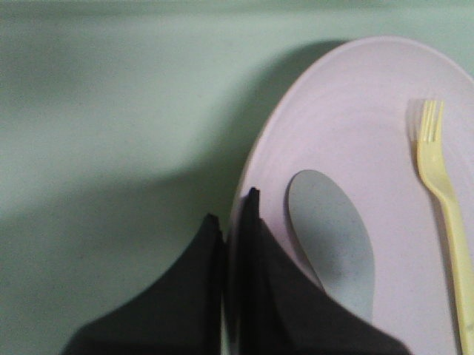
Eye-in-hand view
(1) Is it the fork at (432, 168) or the grey-green spoon at (329, 229) that's closer to the camera?
Solution: The grey-green spoon.
(2) Report the longest visible dimension of the grey-green spoon at (329, 229). In cm, please.
Solution: About 8.4 centimetres.
